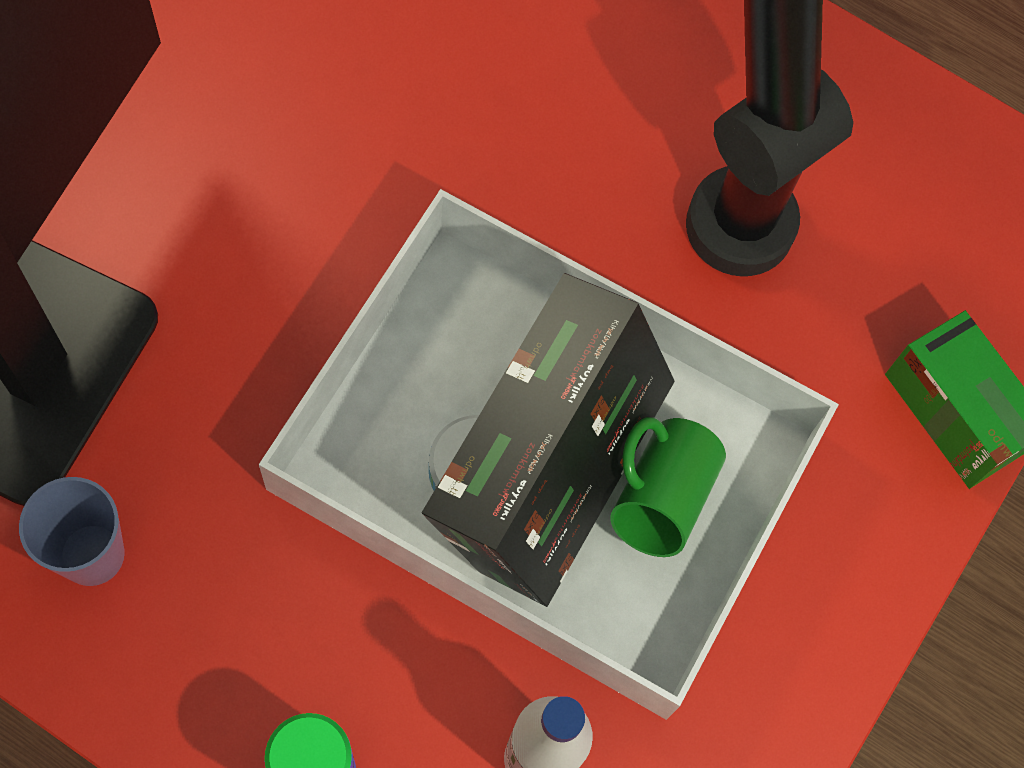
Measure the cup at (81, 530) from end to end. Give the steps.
Physical size ≈ 8.8 cm
Edges: (26, 503), (123, 551)
Size in pixels = sqrt((123 - 26)^2 + (551 - 503)^2) = 108 px
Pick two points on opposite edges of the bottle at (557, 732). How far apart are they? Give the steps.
Physical size ≈ 6.0 cm
Edges: (512, 732), (591, 732)
Size in pixels = 591 - 512 = 79 px
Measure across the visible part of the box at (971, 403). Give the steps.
Physical size ≈ 13.3 cm
Edges: (922, 336), (1013, 460)
Size in pixels = sqrt((1013 - 922)^2 + (460 - 336)^2) = 154 px
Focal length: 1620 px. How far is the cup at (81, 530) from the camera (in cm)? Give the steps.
Distance = focal length * physical size / size in pixels = 1620 * 8.8 / 108 = 132.0 cm
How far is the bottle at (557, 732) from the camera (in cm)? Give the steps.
Distance = focal length * physical size / size in pixels = 1620 * 6.0 / 79 = 123.0 cm
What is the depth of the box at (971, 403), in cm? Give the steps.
Distance = focal length * physical size / size in pixels = 1620 * 13.3 / 154 = 139.9 cm
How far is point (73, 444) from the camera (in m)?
1.422
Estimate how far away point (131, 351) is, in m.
1.455
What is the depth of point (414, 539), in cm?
141.8
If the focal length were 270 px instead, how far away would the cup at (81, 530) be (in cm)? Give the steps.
Distance = focal length * physical size / size in pixels = 270 * 8.8 / 108 = 22.0 cm
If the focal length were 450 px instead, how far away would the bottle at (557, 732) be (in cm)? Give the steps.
Distance = focal length * physical size / size in pixels = 450 * 6.0 / 79 = 34.2 cm
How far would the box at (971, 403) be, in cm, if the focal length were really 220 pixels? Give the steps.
Distance = focal length * physical size / size in pixels = 220 * 13.3 / 154 = 19.0 cm
